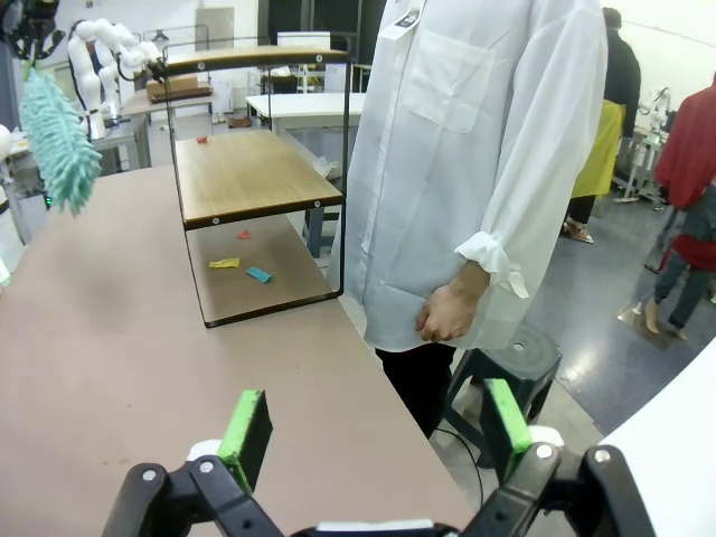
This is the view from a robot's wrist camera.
How far away does the shelf at (241, 180) sit from the point where this was shot? Round it. -> 54 cm from the camera.
Tell me which of the point at (561, 295) and the red scrap at (203, 141) sits nearer to the lens. -> The red scrap at (203, 141) is the nearer one.
What is the distance between the camera and the point at (317, 317)? Round it. -> 56 cm, roughly.
What's the distance to the point at (45, 129) from the camera position? Round it. -> I'd say 42 cm.
